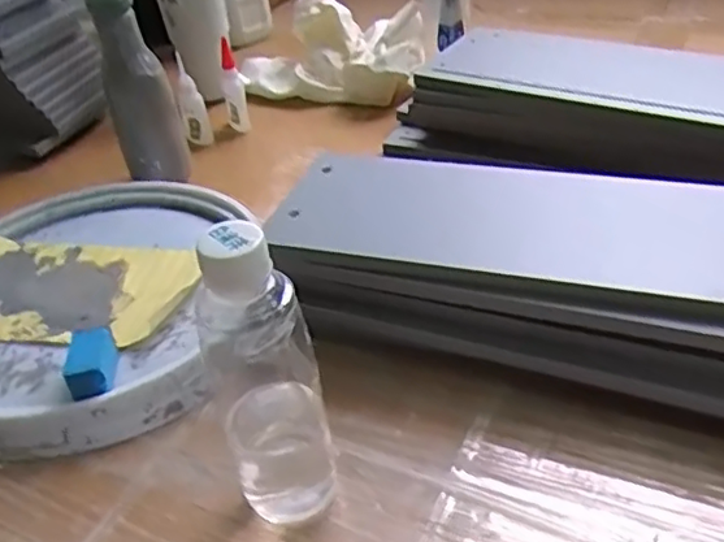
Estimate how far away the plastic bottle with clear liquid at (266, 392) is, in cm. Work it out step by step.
Edge pixels: (220, 222), (307, 519)
Real size ≈ 16.6 cm
Apparent size = √((307 - 220)² + (519 - 222)²) = 309 px
Focal length ≈ 750 px
Distance from the camera = focal length × real size / apparent size = 750 × 16.6 / 309 = 40.3 cm
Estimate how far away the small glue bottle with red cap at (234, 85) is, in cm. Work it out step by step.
Edge pixels: (223, 36), (242, 133)
Real size ≈ 10.9 cm
Apparent size = √((242 - 223)² + (133 - 36)²) = 99 px
Distance from the camera = focal length × real size / apparent size = 750 × 10.9 / 99 = 82.6 cm
